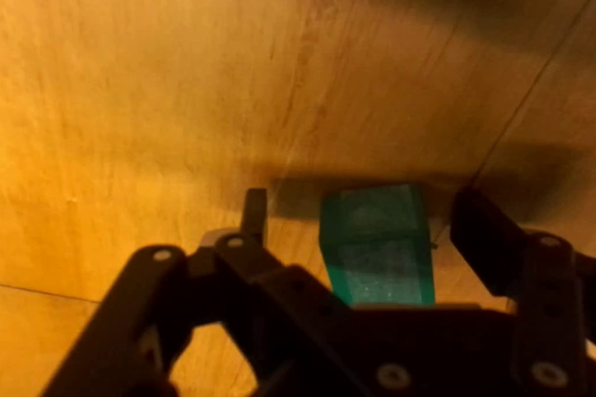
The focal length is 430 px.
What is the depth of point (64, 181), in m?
0.186
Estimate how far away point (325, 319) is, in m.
0.082
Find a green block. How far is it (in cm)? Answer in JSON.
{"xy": [381, 246], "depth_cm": 14.4}
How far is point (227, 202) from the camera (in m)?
0.183
